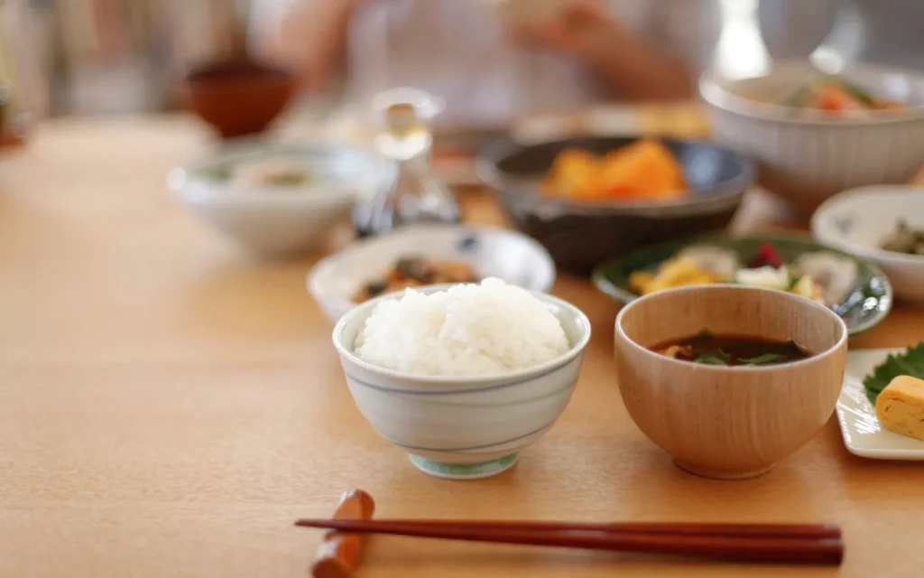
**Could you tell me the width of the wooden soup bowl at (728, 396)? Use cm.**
~10.9 cm

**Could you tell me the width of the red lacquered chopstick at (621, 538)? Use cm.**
~0.9 cm

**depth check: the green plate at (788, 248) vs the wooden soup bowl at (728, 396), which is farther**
The green plate

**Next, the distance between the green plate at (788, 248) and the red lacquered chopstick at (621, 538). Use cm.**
~31.7 cm

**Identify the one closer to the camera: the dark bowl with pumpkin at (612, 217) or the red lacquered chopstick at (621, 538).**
The red lacquered chopstick

